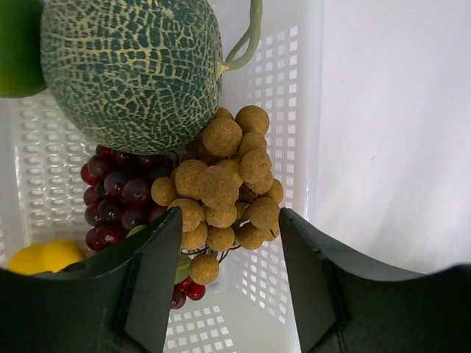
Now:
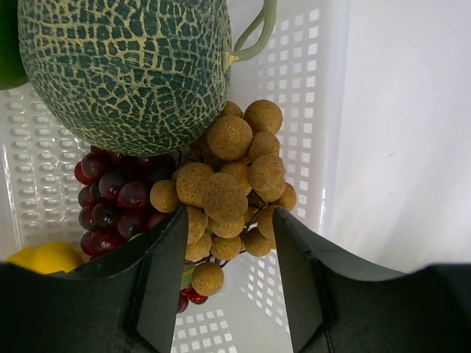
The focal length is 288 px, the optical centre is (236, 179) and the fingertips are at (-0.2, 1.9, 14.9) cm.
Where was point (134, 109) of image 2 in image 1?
[140, 109]
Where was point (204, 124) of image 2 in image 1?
[199, 124]
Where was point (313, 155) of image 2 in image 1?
[297, 153]
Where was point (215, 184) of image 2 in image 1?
[210, 174]
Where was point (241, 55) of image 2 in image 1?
[230, 65]
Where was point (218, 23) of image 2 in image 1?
[211, 37]
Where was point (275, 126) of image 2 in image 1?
[263, 128]
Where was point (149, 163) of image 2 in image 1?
[150, 163]
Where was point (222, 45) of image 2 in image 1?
[214, 56]
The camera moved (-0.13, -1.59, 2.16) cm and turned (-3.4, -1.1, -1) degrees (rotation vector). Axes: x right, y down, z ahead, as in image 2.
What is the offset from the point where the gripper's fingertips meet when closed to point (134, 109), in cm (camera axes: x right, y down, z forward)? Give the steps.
In image 1: (140, 109)
Lens distortion: small
Without the rotation = (140, 109) rotated by (3.4, 1.1, 1) degrees = (146, 89)
Parallax in y = 89 - 109 = -20 px
Pixels from centre = 89 - 179 = -90 px
Depth = (focal length · move down - pixels from centre · move ahead) / parallax = (288 · (-1.59) - (-90) · 2.16) / (-20) = (-457.92 - (-194.4)) / (-20) = -263.52 / (-20) = 13.2 cm
Right of the camera = (x - centre x) · depth / focal length = (134 - 236) · 13.2 / 288 = -4.7 cm
Down from the camera = (y - centre y) · depth / focal length = (109 - 179) · 13.2 / 288 = -3.2 cm
From the fingertips = (right, down, depth) - fingertips = (-4.7, -3.2, 13.2) - (-0.2, 1.9, 14.9) = (-4.5, -5.1, -1.7) cm
Between the fingers? no
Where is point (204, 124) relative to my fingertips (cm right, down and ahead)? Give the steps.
In image 1: (199, 124)
Lens distortion: small
Without the rotation = (199, 124) rotated by (3.4, 1.1, 1) degrees = (205, 106)
Parallax in y = 106 - 124 = -18 px
Pixels from centre = 106 - 179 = -73 px
Depth = (focal length · move down - pixels from centre · move ahead) / parallax = (288 · (-1.59) - (-73) · 2.16) / (-18) = (-457.92 - (-157.68)) / (-18) = -300.24 / (-18) = 16.7 cm
Right of the camera = (x - centre x) · depth / focal length = (204 - 236) · 16.7 / 288 = -1.9 cm
Down from the camera = (y - centre y) · depth / focal length = (124 - 179) · 16.7 / 288 = -3.2 cm
From the fingertips = (right, down, depth) - fingertips = (-1.9, -3.2, 16.7) - (-0.2, 1.9, 14.9) = (-1.7, -5.1, 1.8) cm
Between the fingers? no
